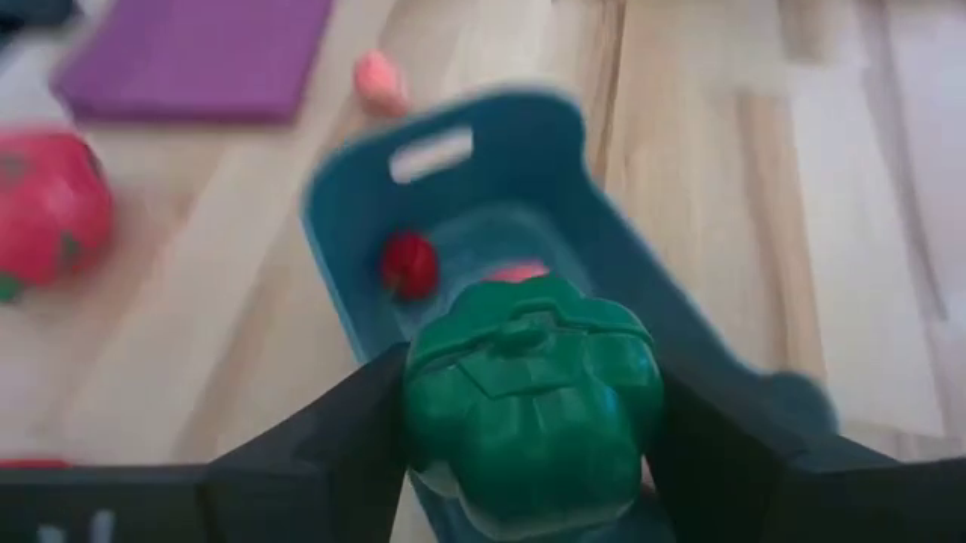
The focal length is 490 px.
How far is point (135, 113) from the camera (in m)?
0.246
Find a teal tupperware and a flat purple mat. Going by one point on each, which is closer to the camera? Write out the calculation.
Teal tupperware: at (498, 211), depth ≈ 22.0 cm
Flat purple mat: at (198, 56), depth ≈ 26.3 cm
Compare the depths: 22.0 < 26.3
Closer to the camera: teal tupperware
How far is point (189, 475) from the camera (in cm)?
3.5
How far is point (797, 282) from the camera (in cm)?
20.9
